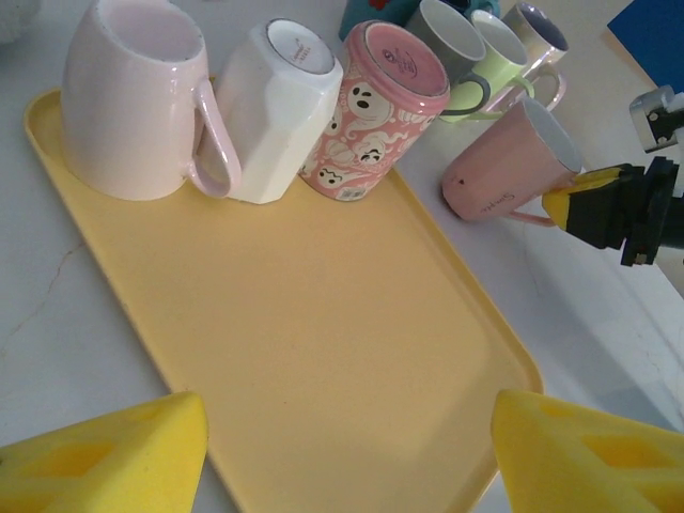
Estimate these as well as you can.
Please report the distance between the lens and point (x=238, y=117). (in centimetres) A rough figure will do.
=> Somewhere near 26 cm.
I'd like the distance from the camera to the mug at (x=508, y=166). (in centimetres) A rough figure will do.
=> Close to 38 cm.
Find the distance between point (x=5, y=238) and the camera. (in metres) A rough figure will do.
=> Roughly 0.23 m.
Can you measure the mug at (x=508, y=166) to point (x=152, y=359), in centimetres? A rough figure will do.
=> My estimate is 32 cm.
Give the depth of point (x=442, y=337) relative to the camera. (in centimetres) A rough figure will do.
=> Approximately 35 cm.
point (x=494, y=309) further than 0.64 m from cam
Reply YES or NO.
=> NO.
